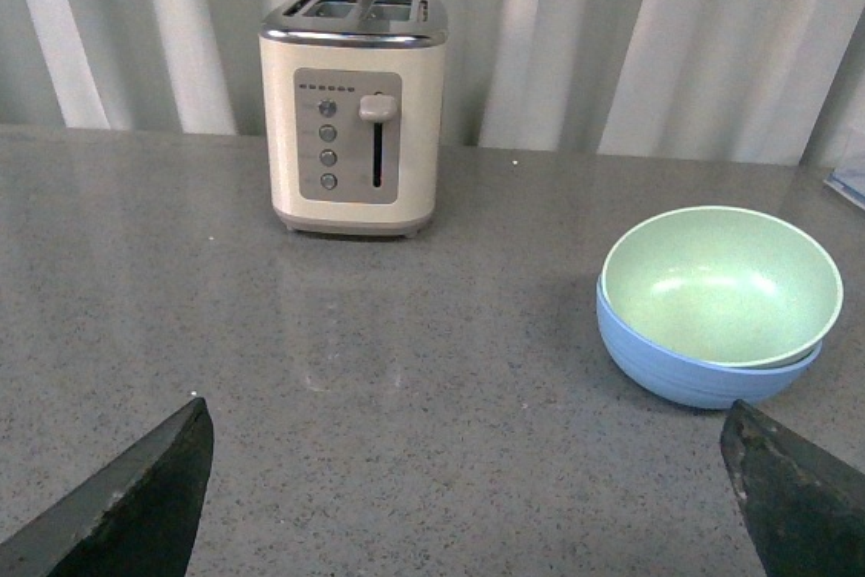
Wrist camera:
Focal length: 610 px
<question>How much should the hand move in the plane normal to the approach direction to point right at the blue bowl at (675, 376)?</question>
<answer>right 14.6 cm, down 14.6 cm</answer>
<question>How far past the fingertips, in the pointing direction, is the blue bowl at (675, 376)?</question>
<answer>about 19.9 cm</answer>
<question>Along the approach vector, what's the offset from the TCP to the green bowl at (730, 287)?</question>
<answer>about 28.9 cm</answer>
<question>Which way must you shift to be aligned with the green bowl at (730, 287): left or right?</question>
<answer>right</answer>
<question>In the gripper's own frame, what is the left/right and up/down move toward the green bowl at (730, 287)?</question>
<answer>right 21.8 cm, down 13.8 cm</answer>
